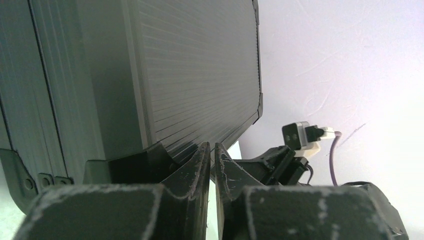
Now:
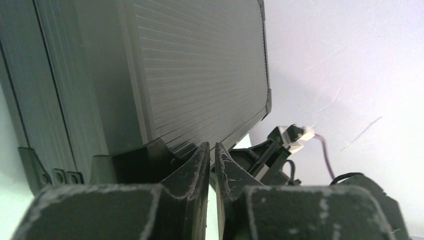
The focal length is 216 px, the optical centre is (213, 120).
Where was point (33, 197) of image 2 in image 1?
[13, 203]
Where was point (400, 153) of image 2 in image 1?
[381, 159]
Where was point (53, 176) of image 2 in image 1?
[38, 181]
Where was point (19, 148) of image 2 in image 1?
[1, 150]
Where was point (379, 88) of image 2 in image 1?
[364, 96]
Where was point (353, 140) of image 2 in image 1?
[338, 146]
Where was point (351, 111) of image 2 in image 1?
[337, 118]
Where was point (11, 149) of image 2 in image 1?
out of view
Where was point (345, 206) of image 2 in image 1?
on the gripper
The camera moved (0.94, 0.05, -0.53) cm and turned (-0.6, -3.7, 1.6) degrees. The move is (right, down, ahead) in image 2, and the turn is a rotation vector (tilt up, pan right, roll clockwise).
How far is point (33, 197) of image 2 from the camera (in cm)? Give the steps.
In image 1: (13, 203)
Lens distortion: small
Without the rotation = (13, 203) rotated by (0.6, 3.7, -1.6) degrees = (40, 201)
Shift in x = 40 - 33 = 7 px, too small to triangulate
Depth by eye: about 13.6 cm
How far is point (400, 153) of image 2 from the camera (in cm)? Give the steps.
In image 1: (381, 159)
Lens distortion: small
Without the rotation = (381, 159) rotated by (0.6, 3.7, -1.6) degrees = (405, 154)
Shift in x = 405 - 400 = 5 px, too small to triangulate
Depth by eye: about 51.7 cm
